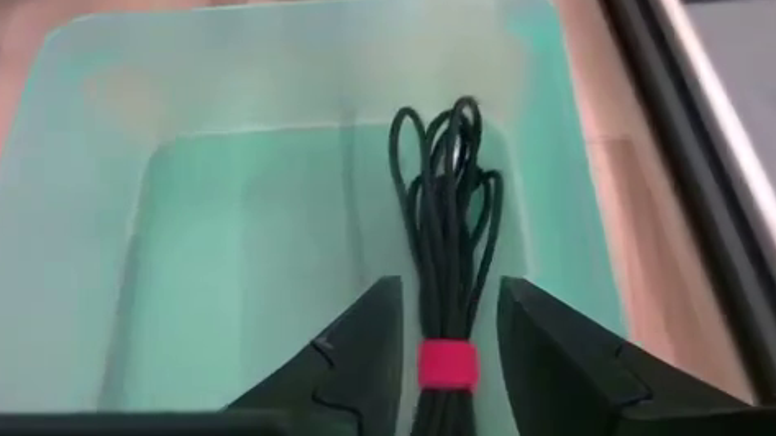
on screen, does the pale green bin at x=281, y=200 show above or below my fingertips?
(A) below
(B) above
B

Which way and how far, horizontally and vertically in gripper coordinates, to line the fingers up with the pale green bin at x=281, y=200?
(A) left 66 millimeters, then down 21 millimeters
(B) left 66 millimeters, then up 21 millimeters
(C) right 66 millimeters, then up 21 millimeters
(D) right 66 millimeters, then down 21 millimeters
A

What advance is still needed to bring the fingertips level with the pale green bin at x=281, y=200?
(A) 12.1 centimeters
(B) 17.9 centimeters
A

